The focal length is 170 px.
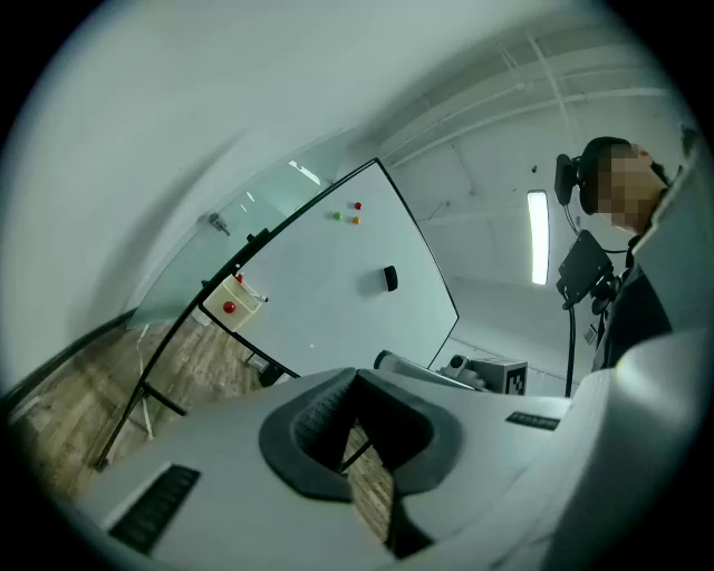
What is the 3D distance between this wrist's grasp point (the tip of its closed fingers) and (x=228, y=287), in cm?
47.1

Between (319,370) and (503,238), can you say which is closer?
(319,370)

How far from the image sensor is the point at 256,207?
3.751 ft

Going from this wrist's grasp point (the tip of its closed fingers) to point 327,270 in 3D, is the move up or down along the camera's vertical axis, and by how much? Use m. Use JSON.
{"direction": "up", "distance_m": 0.104}

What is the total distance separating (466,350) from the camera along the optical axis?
2704mm

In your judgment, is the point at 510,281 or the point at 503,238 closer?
the point at 503,238

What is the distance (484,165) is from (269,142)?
2384mm

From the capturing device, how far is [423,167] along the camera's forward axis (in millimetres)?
2184

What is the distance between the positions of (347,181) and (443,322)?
3.273 feet

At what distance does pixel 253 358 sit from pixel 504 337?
3.98 metres

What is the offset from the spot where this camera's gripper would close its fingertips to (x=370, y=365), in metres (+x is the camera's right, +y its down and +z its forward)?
(0.061, 0.336, 0.652)

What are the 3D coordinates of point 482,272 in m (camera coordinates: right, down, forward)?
(2.545, -0.235, 2.949)

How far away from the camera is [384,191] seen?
68.1cm

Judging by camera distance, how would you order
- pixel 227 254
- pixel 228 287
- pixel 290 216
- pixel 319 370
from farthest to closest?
pixel 227 254
pixel 319 370
pixel 290 216
pixel 228 287

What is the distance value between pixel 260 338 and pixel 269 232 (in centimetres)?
35.2

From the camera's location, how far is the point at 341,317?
655 mm

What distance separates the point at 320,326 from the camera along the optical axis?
0.61m

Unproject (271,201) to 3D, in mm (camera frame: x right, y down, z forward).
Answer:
(-713, -699, 1246)

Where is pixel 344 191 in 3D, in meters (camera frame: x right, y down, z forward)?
(-0.048, -0.355, 0.594)

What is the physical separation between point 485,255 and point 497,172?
5.075 ft

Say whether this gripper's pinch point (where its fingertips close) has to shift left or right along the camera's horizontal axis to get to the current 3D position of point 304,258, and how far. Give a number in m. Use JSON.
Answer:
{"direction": "left", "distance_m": 0.187}

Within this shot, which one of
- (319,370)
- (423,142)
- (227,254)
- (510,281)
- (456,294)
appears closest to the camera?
(319,370)

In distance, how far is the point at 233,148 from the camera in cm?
51.3

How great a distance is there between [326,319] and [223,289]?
1.189 feet

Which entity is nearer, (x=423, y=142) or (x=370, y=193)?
(x=370, y=193)

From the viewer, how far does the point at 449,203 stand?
7.785 feet

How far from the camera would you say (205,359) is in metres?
1.18
